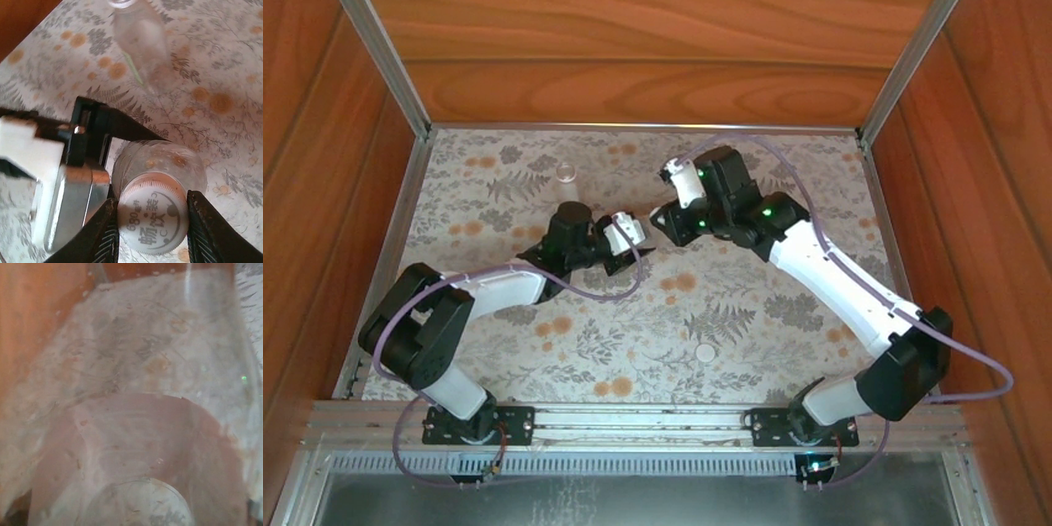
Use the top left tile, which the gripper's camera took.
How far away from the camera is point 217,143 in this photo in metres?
0.33

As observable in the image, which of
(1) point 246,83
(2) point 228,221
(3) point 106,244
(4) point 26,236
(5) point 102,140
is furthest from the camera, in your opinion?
(4) point 26,236

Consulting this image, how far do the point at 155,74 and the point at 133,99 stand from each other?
6.9cm

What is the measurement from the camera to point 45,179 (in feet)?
0.34

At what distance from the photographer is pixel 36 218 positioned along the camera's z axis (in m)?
0.11

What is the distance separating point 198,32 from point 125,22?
22.2 centimetres

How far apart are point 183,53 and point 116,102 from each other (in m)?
0.16

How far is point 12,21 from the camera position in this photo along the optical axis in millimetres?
594

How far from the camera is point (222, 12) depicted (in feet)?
1.36

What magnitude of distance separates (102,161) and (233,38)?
0.36 m

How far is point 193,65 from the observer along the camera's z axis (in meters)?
0.39

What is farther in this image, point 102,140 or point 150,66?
point 150,66

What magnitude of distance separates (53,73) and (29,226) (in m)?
0.32

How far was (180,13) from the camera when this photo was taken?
445 mm

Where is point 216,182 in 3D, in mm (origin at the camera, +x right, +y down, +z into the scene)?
(127, 77, 311)

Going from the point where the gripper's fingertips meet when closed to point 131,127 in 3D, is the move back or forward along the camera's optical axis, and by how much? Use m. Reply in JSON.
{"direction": "forward", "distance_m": 0.068}

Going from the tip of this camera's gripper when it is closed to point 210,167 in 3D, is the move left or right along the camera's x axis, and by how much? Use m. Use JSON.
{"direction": "right", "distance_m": 0.113}

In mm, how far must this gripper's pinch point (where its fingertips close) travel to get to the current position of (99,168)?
33

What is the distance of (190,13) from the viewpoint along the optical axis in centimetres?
43.8

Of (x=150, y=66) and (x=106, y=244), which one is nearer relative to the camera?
(x=106, y=244)

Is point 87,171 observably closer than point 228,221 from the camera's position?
Yes

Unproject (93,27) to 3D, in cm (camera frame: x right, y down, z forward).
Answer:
(-8.9, -24.4, 50.9)

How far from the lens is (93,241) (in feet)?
0.20

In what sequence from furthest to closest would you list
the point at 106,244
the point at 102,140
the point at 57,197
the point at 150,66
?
the point at 150,66, the point at 102,140, the point at 57,197, the point at 106,244

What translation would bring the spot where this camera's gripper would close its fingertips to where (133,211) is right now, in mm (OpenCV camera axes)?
(-8, -2, -12)

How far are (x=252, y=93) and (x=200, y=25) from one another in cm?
18.3

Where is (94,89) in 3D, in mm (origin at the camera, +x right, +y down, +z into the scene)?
(-75, -87, 444)
